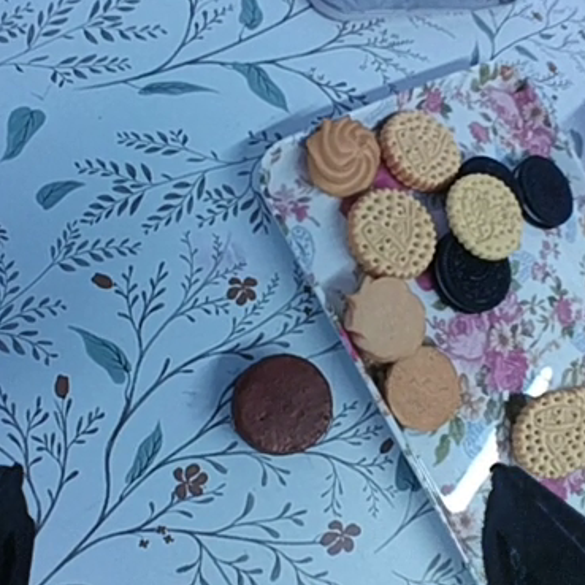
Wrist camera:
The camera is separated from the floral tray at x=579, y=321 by 11.3 inches.
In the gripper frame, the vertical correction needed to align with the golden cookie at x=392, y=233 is 1.0 inches down.
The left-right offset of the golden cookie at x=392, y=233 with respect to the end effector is 2.6 inches to the right.
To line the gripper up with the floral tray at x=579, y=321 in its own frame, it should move 7.8 inches to the right and 3.4 inches down.
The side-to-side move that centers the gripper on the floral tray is 7.8 inches to the right.
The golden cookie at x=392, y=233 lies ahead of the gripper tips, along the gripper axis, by 6.8 inches.
